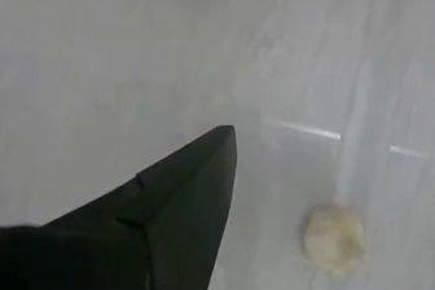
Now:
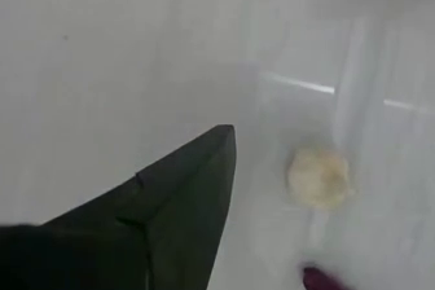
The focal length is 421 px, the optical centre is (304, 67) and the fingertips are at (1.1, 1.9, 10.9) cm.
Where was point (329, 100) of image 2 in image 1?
[335, 148]
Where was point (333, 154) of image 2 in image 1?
[347, 217]
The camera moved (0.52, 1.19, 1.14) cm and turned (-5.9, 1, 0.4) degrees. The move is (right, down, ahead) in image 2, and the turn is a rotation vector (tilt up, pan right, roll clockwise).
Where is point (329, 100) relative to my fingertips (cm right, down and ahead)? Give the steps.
Match in image 1: (335, 148)
Lens distortion: small
Without the rotation = (335, 148) rotated by (5.9, -1, -0.4) degrees = (328, 104)
Disparity in y = 104 - 100 = 4 px, too small to triangulate
Depth ≈ 23.4 cm
Right of the camera = (x - centre x) · depth / focal length = (329 - 304) · 23.4 / 421 = 1.4 cm
Down from the camera = (y - centre y) · depth / focal length = (100 - 67) · 23.4 / 421 = 1.8 cm
Offset = (right, down, depth) - fingertips = (1.4, 1.8, 23.4) - (1.1, 1.9, 10.9) = (0.3, -0.1, 12.5) cm
Between the fingers? no
